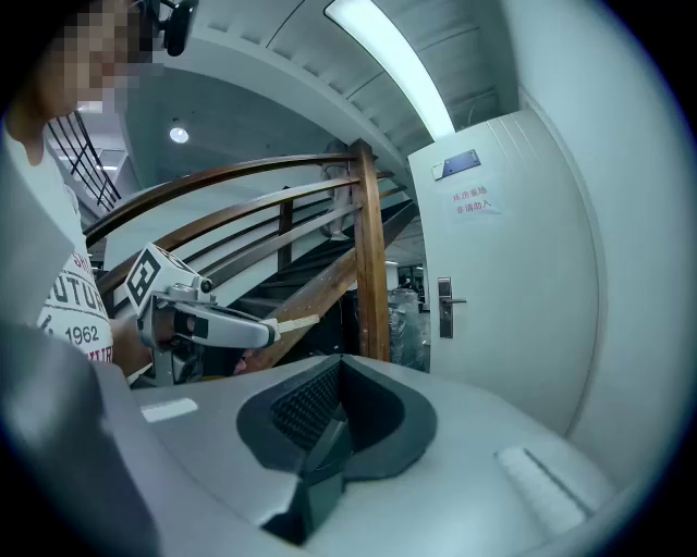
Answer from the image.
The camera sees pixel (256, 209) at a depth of 649 millimetres.
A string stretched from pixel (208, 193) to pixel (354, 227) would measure 1928 millimetres.
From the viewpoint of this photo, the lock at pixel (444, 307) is 848 millimetres away.
